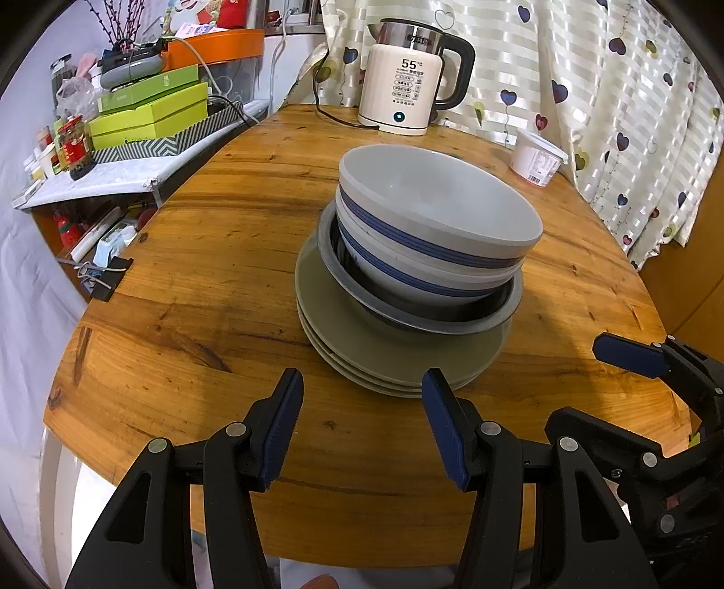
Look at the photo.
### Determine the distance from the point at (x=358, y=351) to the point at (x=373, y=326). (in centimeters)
1.7 cm

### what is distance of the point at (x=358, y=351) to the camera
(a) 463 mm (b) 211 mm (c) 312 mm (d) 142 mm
(d)

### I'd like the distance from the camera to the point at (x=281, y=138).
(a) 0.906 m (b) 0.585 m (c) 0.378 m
(c)

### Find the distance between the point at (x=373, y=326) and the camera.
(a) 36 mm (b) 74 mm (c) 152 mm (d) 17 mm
(c)

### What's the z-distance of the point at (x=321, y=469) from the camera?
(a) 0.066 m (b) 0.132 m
(b)

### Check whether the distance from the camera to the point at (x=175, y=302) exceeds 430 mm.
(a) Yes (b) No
(b)

